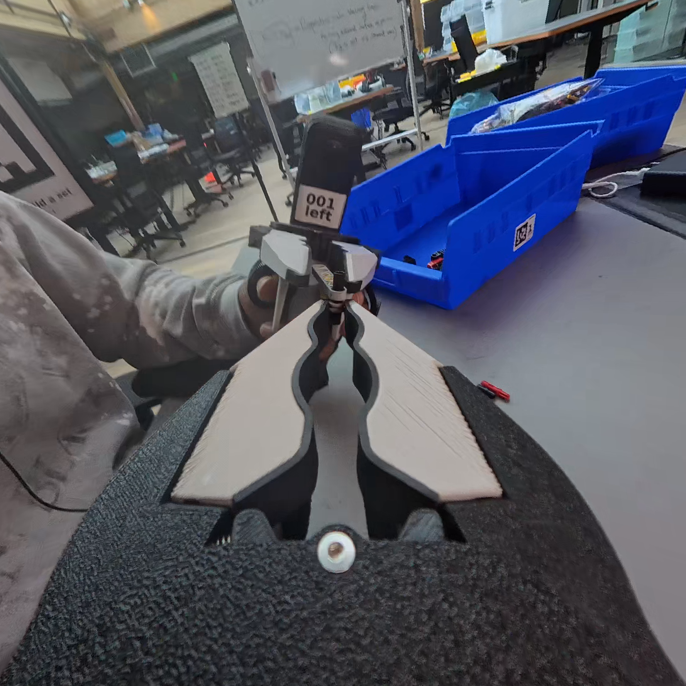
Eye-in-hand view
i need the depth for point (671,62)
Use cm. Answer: approx. 365.9 centimetres
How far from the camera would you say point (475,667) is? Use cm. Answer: approx. 4.2 centimetres
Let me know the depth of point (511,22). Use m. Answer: approx. 3.270 metres
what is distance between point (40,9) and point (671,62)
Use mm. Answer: approx. 7953 millimetres
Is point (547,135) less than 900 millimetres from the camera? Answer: yes
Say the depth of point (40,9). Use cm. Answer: approx. 445.1 centimetres
